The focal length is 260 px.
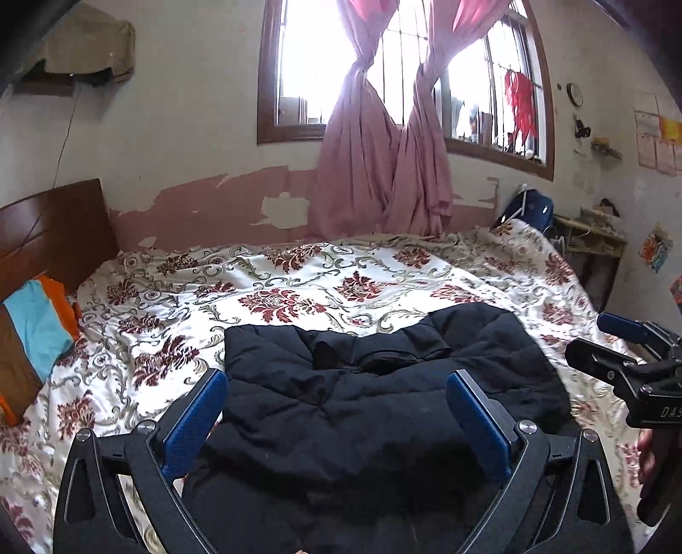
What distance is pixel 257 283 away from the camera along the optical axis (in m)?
0.836

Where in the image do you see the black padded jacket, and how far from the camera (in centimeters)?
(362, 405), 28.6 centimeters

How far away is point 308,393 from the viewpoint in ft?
1.044

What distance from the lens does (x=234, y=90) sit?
2.748 feet

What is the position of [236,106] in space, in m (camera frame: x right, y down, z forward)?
(-0.444, -0.843, 0.879)

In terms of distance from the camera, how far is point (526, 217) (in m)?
1.060

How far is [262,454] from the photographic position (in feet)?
0.733

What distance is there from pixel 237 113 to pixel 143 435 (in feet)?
4.120

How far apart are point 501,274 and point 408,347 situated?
2.443 ft

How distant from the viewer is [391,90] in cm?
95.0

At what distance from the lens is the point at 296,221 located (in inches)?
45.83

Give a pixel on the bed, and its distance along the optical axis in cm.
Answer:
(299, 277), 84.0 cm

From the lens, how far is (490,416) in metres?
0.073

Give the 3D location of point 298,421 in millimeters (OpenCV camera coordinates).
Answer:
(-43, 141, 270)

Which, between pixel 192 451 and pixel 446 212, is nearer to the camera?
pixel 192 451

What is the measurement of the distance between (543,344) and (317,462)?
50.9 centimetres

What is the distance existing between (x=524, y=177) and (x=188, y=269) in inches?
70.64

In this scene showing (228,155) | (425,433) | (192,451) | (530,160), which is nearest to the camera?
(192,451)

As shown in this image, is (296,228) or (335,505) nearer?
(335,505)
